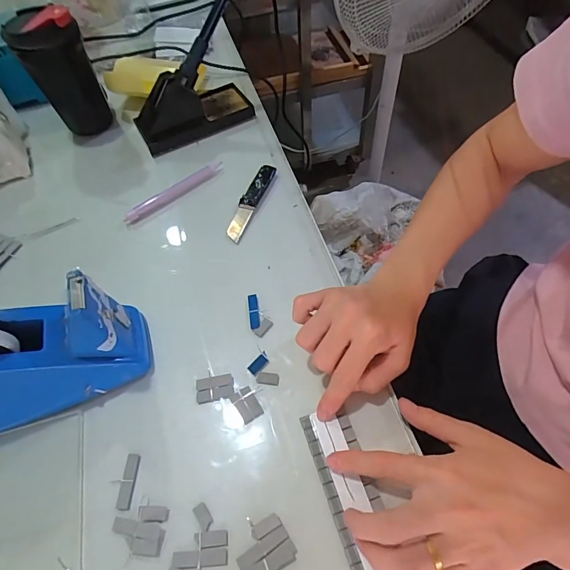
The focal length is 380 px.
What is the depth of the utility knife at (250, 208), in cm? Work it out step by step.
Edges: (271, 165), (230, 239)
Actual size parallel to the image plane ≈ 10.0 cm
Apparent size = √((271 - 230)² + (239 - 165)²) = 85 px
Distance from the camera = focal length × actual size / apparent size = 380 × 10.0 / 85 = 44.7 cm
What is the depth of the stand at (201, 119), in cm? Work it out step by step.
Edges: (136, 127), (237, 87)
Actual size parallel to the image plane ≈ 15.2 cm
Apparent size = √((237 - 136)² + (127 - 87)²) = 109 px
Distance from the camera = focal length × actual size / apparent size = 380 × 15.2 / 109 = 53.0 cm
